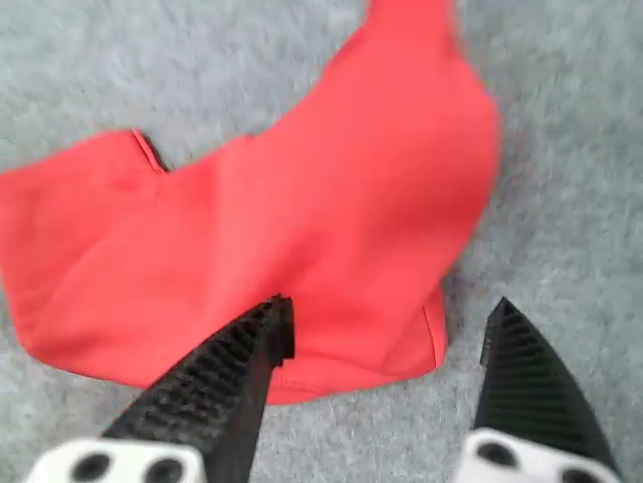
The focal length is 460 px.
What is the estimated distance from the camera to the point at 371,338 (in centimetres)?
24.0

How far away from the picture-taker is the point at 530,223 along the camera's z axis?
0.850 ft

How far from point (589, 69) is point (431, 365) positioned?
0.185m

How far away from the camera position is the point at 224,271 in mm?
242

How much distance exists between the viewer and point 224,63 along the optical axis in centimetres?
28.0

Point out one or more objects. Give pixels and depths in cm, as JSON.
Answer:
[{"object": "red shirt", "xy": [252, 231], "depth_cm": 23.8}]

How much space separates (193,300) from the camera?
9.85 inches

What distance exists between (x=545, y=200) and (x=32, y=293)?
0.299m

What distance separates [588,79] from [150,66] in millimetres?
257

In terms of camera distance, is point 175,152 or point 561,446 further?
point 175,152

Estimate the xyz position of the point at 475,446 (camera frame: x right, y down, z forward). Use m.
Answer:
(0.026, 0.035, 0.076)

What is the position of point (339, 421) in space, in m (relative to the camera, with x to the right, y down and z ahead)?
(0.014, 0.111, 0.274)

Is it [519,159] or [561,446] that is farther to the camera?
[519,159]

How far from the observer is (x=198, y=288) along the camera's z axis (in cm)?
25.0

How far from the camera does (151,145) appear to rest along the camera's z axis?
287 millimetres

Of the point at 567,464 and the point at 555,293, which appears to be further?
the point at 555,293

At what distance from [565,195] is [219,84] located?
212mm

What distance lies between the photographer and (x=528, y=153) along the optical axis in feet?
0.849
